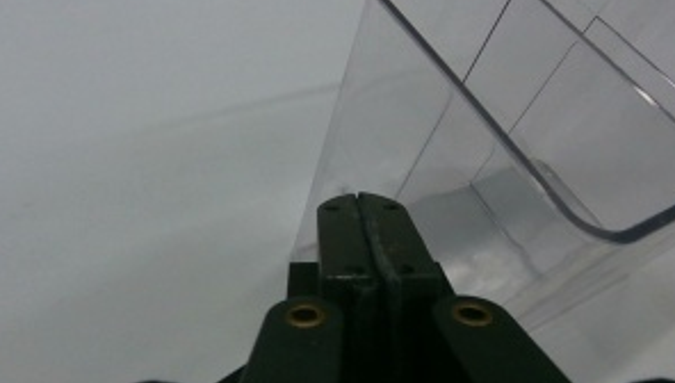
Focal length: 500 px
Prompt: What depth does the camera see the surface at column 71, row 311 at? In centimeters, please. Leave out the unit.
Response: 14.2

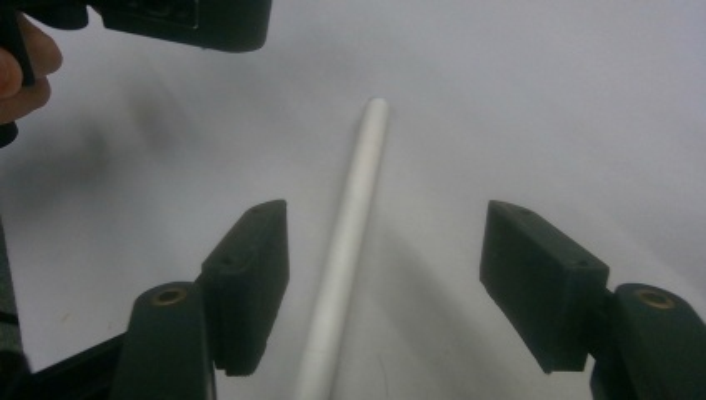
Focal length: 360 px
Prompt: What depth does the camera see the surface at column 117, row 212 at? In centimeters, please. Leave out the unit.
Response: 17.6

